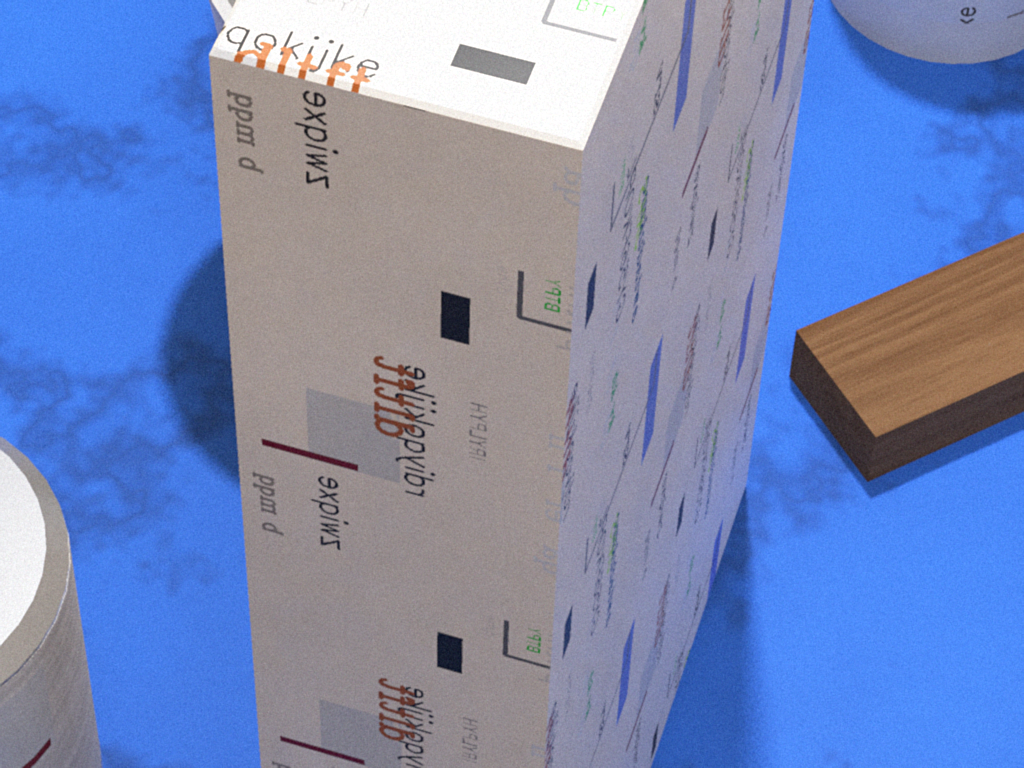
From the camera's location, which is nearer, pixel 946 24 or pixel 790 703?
pixel 790 703

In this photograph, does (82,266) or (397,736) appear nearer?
(397,736)

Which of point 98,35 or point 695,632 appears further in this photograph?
point 98,35

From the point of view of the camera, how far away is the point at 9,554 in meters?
0.61

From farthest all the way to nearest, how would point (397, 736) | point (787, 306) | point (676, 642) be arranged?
point (787, 306)
point (676, 642)
point (397, 736)

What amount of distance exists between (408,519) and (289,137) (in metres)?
0.08

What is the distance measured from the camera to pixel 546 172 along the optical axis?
1.385 feet

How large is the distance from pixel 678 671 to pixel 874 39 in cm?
20.4

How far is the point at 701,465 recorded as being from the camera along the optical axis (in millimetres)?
656

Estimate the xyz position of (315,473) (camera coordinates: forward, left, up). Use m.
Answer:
(0.493, 0.029, -0.013)

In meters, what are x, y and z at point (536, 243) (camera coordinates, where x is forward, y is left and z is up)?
(0.434, -0.003, 0.018)

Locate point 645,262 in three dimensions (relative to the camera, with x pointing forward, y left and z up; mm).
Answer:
(500, -20, 18)

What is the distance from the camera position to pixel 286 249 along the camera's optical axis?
1.483 ft

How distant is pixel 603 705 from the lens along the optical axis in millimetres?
599

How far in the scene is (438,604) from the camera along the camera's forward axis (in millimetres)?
511

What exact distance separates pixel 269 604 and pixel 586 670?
0.06m

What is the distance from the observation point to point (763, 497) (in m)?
0.76

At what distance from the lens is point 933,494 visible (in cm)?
76.3

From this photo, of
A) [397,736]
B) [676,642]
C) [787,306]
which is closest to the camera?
[397,736]

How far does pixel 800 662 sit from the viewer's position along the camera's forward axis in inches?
28.94

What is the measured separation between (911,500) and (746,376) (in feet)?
0.27

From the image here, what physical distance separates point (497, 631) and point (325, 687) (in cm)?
4.3

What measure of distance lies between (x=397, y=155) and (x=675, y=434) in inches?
7.04
